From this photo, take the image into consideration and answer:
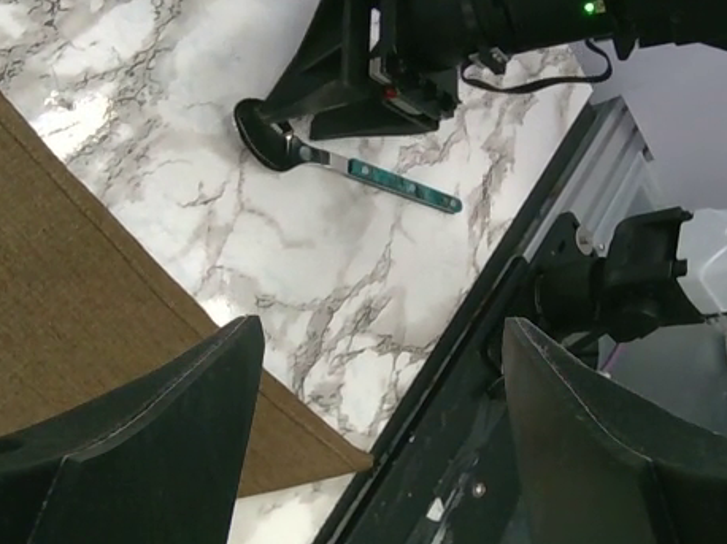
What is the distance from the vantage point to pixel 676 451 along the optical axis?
69 mm

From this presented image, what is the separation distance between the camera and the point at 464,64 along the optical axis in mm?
333

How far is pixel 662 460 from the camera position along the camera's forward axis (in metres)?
0.064

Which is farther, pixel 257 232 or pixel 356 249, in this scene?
pixel 356 249

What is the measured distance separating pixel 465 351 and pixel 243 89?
254 mm

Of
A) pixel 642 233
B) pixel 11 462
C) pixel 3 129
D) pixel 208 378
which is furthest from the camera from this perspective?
pixel 642 233

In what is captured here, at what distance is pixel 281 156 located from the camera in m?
0.394

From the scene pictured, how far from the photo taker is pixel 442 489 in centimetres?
45.2

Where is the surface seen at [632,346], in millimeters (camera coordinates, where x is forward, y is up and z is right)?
(641, -79, 285)

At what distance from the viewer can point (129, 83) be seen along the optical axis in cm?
34.9

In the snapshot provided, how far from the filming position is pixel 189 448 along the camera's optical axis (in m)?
0.102

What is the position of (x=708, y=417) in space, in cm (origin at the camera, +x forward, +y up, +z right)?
(73.1, -17.8, 42.1)

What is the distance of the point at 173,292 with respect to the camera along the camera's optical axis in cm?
34.7

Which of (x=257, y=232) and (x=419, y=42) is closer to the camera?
(x=419, y=42)

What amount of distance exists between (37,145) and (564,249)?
1.459ft

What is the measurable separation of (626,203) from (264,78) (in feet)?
1.533

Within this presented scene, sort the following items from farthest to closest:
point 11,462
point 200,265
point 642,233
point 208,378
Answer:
point 642,233 > point 200,265 > point 208,378 > point 11,462

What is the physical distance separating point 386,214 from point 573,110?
31.6 centimetres

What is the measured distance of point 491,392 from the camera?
49.6cm

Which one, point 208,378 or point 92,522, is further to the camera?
point 208,378

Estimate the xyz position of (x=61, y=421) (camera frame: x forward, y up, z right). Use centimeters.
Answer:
(8.9, -2.1, -4.2)

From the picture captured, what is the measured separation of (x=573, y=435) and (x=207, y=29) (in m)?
0.368

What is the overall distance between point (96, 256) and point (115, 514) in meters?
0.270
